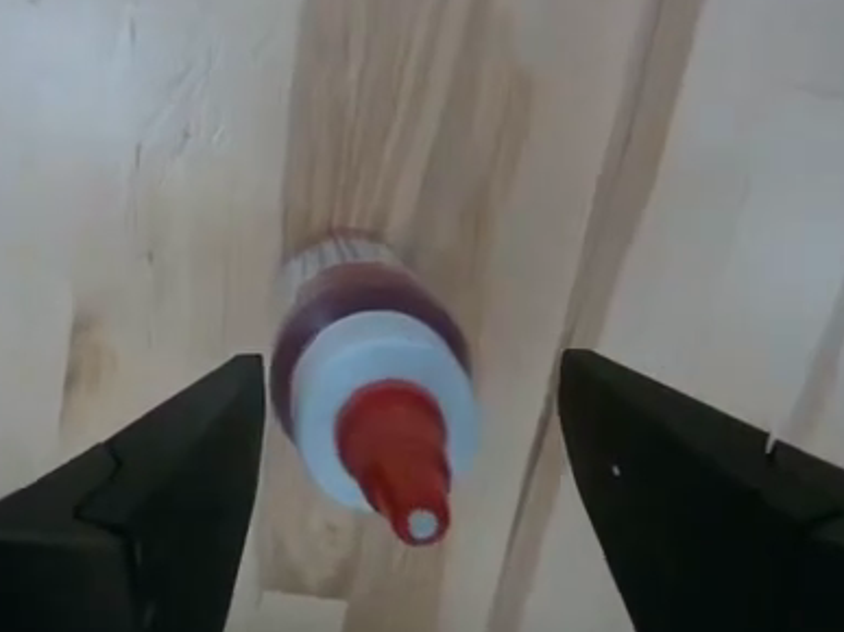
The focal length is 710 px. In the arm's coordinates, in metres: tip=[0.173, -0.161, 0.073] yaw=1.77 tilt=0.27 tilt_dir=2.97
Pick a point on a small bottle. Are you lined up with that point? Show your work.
Small bottle: pixel (369, 373)
Spot straight below the gripper: (420, 382)
Offset right in the picture: about -0.008 m
Offset up in the picture: about 0.004 m
Picture right, in the arm's axes = (cos(yaw), sin(yaw)) = (cos(1.77), sin(1.77)) = (-0.198, 0.980)
Picture up, in the arm's axes = (-sin(yaw), cos(yaw)) = (-0.980, -0.198)
Move = offset right * picture right + offset up * picture up = -0.008 * (-0.198, 0.980) + 0.004 * (-0.980, -0.198) = (-0.002, -0.009) m
New position = tip + move = (0.173, -0.161) + (-0.002, -0.009) = (0.171, -0.170) m
Length of the move = sqrt((-0.002)^2 + (-0.009)^2) = 0.009 m
Lined up (within 0.02 m)? 0.009 < 0.02, so yes
